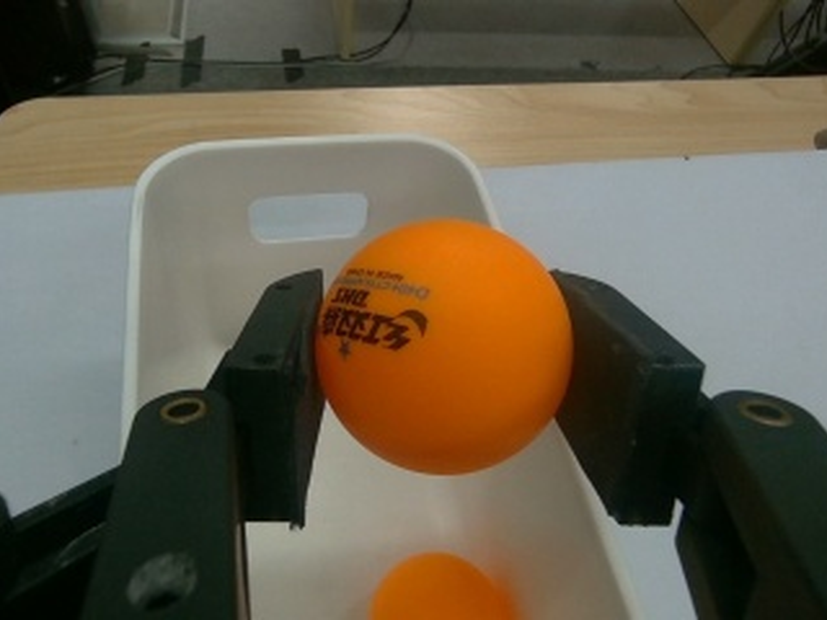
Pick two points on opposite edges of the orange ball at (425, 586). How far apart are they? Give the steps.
True span ≈ 3.3 cm
Opposite edges: (381, 586), (494, 586)
Span in pixels = 494 - 381 = 113 px
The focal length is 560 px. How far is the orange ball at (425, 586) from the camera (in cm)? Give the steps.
Distance = focal length × true span / span in pixels = 560 × 3.3 / 113 = 16.4 cm
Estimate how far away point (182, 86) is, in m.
1.456
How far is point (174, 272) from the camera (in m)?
0.183
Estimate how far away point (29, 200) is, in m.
0.278
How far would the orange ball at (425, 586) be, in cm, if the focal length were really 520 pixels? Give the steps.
Distance = focal length × true span / span in pixels = 520 × 3.3 / 113 = 15.2 cm
